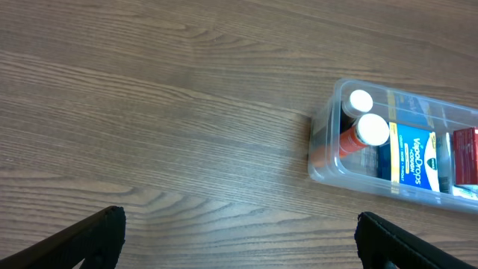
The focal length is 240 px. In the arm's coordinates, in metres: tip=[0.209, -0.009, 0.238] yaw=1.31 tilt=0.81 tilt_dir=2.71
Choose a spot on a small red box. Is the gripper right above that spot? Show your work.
Small red box: at (465, 137)
Going straight down, the gripper lands at: (206, 219)
Offset right in the image ≈ 0.370 m
Offset up in the image ≈ 0.116 m
Image right, in the arm's axes = (cos(yaw), sin(yaw)) = (cos(1.31), sin(1.31)) = (0.258, 0.966)
Image up, in the arm's axes = (-sin(yaw), cos(yaw)) = (-0.966, 0.258)
Move = offset right · image right + offset up · image up = 0.370 · (0.258, 0.966) + 0.116 · (-0.966, 0.258) = (-0.017, 0.387) m
Goal = tip + move = (0.209, -0.009) + (-0.017, 0.387) = (0.192, 0.378) m
Distance to move = √((-0.017)² + 0.387²) = 0.387 m
Lined up (within 0.02 m)? 0.387 ≥ 0.02, so no
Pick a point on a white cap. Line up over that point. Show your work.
White cap: at (357, 104)
Going straight down, the gripper lands at: (206, 219)
Offset right in the image ≈ 0.164 m
Offset up in the image ≈ 0.130 m
Image right, in the arm's axes = (cos(yaw), sin(yaw)) = (cos(1.31), sin(1.31)) = (0.258, 0.966)
Image up, in the arm's axes = (-sin(yaw), cos(yaw)) = (-0.966, 0.258)
Move = offset right · image right + offset up · image up = 0.164 · (0.258, 0.966) + 0.130 · (-0.966, 0.258) = (-0.083, 0.192) m
Goal = tip + move = (0.209, -0.009) + (-0.083, 0.192) = (0.126, 0.183) m
Distance to move = √((-0.083)² + 0.192²) = 0.209 m
Lined up before the move (within 0.02 m)? 0.209 ≥ 0.02, so no
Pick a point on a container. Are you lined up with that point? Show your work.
Container: at (411, 109)
Going straight down, the gripper lands at: (206, 219)
Offset right in the image ≈ 0.279 m
Offset up in the image ≈ 0.150 m
Image right, in the arm's axes = (cos(yaw), sin(yaw)) = (cos(1.31), sin(1.31)) = (0.258, 0.966)
Image up, in the arm's axes = (-sin(yaw), cos(yaw)) = (-0.966, 0.258)
Move = offset right · image right + offset up · image up = 0.279 · (0.258, 0.966) + 0.150 · (-0.966, 0.258) = (-0.073, 0.308) m
Goal = tip + move = (0.209, -0.009) + (-0.073, 0.308) = (0.136, 0.299) m
Distance to move = √((-0.073)² + 0.308²) = 0.317 m
Lined up (within 0.02 m)? 0.317 ≥ 0.02, so no
